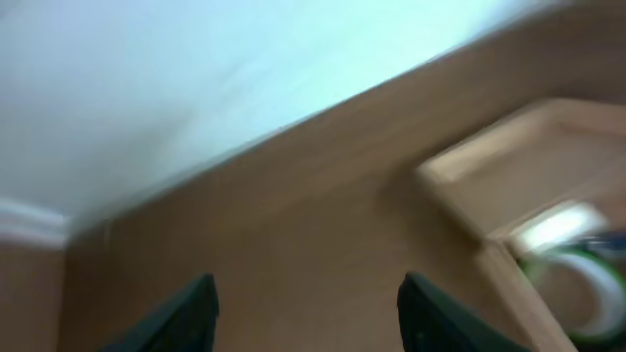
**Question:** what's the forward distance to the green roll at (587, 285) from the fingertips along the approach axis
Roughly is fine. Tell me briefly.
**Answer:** 0.17m more.

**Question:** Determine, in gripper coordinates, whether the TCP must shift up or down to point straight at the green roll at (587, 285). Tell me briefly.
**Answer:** It's down.

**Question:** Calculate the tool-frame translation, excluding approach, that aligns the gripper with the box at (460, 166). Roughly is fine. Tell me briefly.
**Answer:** You'd move 0.21m right and 0.12m down.

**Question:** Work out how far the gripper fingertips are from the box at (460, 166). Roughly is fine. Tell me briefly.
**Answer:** Approximately 0.42m.

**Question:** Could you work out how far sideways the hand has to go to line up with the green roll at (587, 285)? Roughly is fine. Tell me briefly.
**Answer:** My estimate is 0.28m right.

